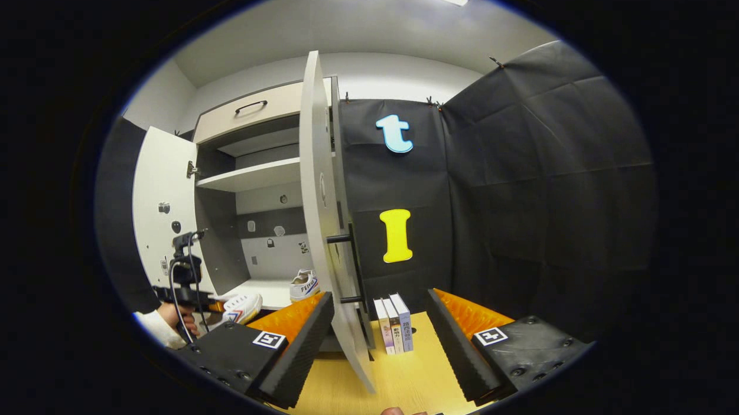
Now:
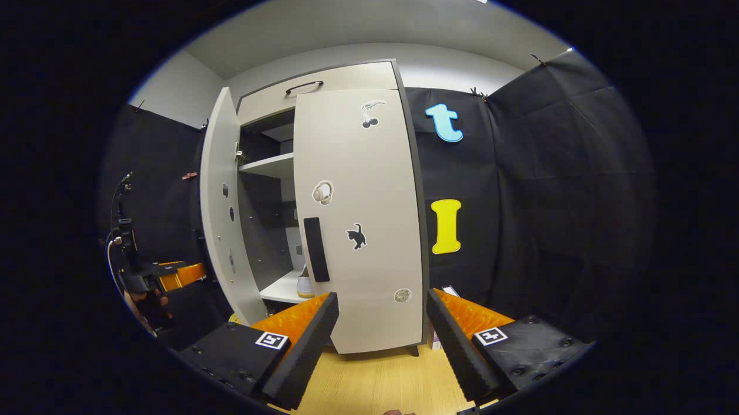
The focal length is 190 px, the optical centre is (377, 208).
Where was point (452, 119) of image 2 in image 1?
[402, 130]
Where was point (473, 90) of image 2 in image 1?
[429, 98]
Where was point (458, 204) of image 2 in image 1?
[407, 213]
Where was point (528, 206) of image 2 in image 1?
[480, 212]
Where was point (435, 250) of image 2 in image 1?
[387, 259]
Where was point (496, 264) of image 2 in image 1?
[453, 270]
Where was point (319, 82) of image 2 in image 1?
[264, 102]
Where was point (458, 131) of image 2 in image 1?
[408, 142]
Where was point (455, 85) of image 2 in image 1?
[412, 94]
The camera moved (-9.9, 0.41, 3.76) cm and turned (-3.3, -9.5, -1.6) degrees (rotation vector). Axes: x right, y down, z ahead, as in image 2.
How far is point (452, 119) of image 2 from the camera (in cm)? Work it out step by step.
In image 1: (402, 130)
Lens distortion: too large to triangulate
Estimated depth ≈ 95.9 cm
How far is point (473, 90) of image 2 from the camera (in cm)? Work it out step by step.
In image 1: (429, 98)
Lens distortion: too large to triangulate
Estimated depth ≈ 98.6 cm
